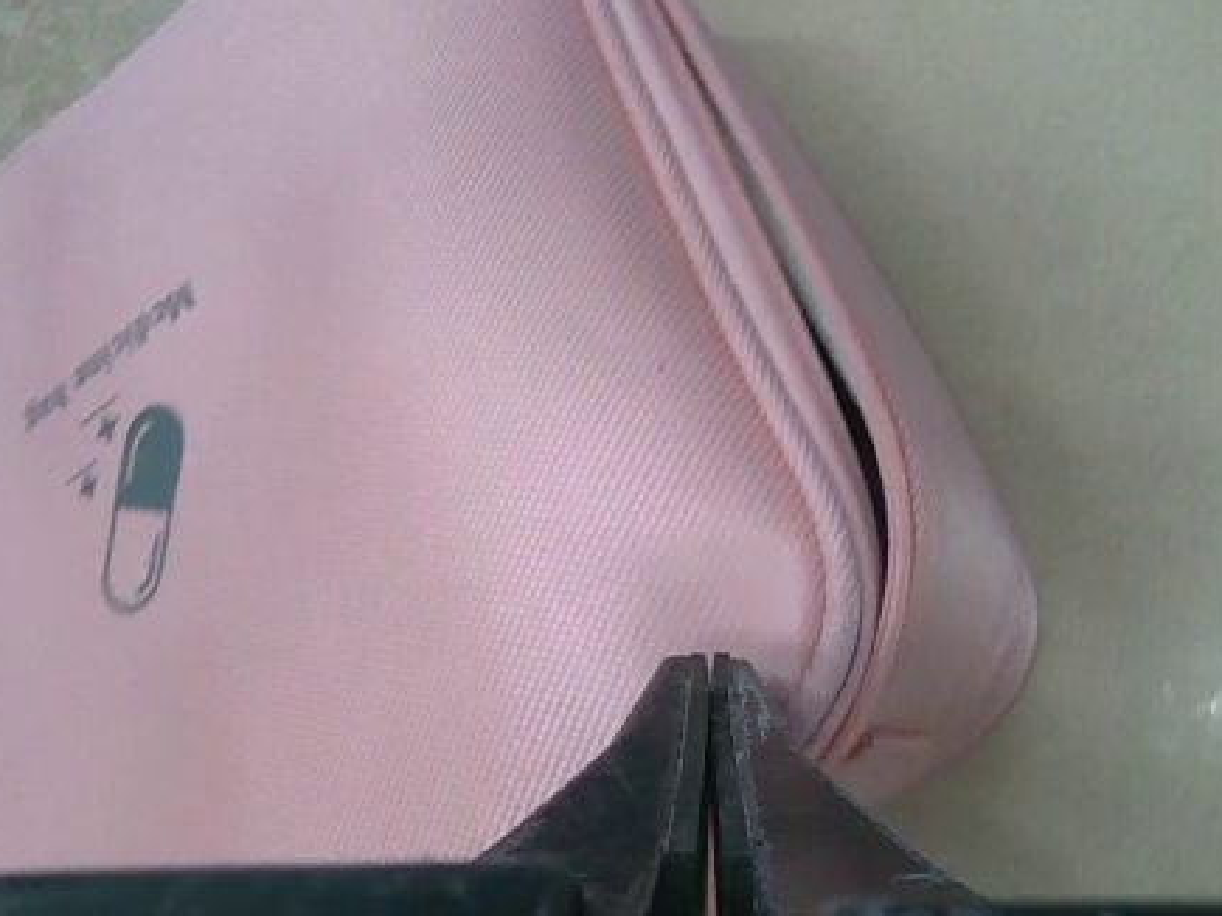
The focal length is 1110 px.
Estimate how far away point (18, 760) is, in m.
0.218
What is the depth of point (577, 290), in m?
0.169
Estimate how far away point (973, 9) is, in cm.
26.4
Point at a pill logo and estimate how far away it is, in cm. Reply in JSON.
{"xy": [153, 448], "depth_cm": 21.3}
